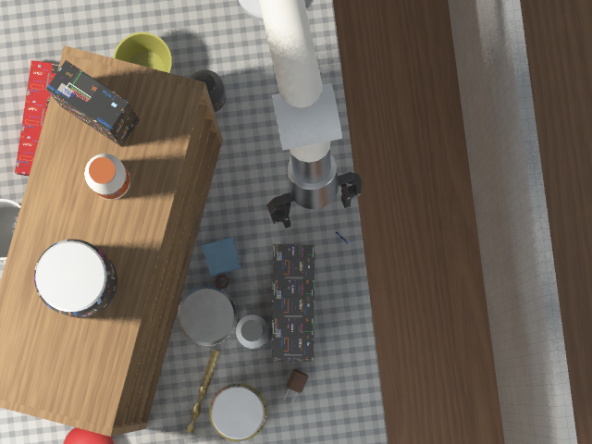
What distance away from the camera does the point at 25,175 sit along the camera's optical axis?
145.43 inches

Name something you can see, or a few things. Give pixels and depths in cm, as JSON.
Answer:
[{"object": "box", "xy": [293, 302], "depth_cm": 346.8}, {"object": "plug", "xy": [296, 382], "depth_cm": 365.6}]

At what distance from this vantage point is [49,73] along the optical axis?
3677mm

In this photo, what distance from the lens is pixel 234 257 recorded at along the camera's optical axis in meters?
3.65

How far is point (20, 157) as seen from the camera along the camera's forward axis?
366.9 cm

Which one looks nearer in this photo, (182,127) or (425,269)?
(182,127)

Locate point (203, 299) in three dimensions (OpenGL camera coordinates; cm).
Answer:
(-13.3, -11.0, -365.6)

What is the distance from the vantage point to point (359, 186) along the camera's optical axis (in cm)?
355.3

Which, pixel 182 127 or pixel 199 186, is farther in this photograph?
pixel 199 186

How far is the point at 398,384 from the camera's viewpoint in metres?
4.60

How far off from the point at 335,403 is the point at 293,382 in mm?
72

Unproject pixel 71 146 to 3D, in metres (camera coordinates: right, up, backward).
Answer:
(-0.264, 0.089, -3.020)

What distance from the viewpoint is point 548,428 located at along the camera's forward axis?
371.5 centimetres

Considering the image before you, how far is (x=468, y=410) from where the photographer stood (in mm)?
4593

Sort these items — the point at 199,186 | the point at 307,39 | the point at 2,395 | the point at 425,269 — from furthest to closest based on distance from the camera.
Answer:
the point at 425,269, the point at 199,186, the point at 307,39, the point at 2,395

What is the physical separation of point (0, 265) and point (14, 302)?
27.34 inches

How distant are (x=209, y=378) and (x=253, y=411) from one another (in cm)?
16.0

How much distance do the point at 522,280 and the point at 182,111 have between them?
38.58 inches
